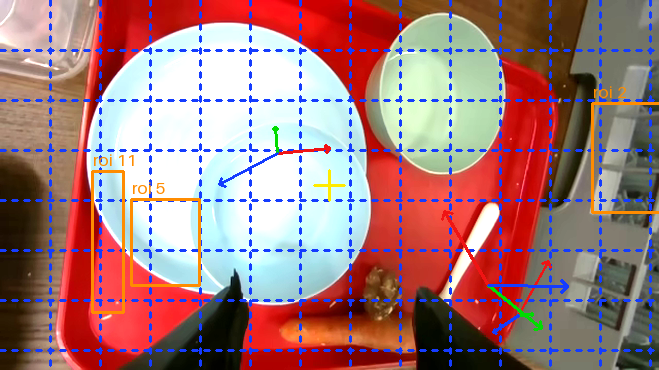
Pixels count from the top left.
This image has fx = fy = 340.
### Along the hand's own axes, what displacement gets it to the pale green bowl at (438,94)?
10.0 centimetres right, 1.3 centimetres up, 24.3 centimetres forward.

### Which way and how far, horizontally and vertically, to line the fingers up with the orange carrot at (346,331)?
1.4 centimetres right, 16.0 centimetres down.

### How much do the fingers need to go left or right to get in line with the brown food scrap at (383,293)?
4.7 centimetres right.

